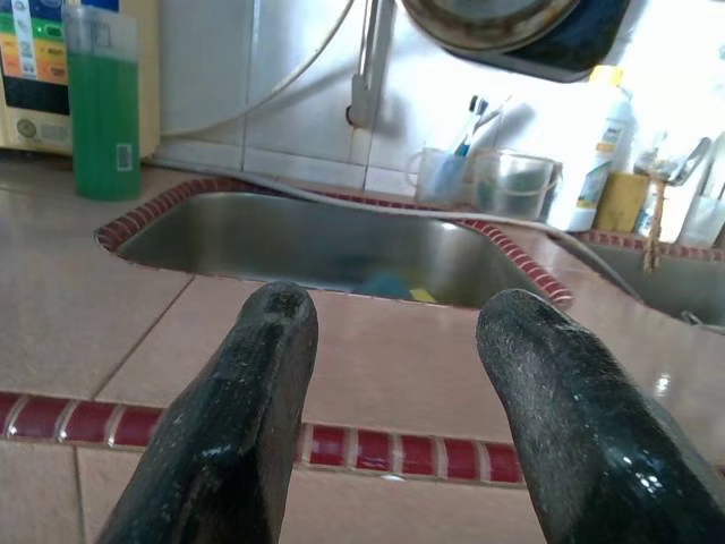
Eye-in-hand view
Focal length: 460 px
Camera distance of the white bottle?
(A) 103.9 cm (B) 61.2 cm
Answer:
B
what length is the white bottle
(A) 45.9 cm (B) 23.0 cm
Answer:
B
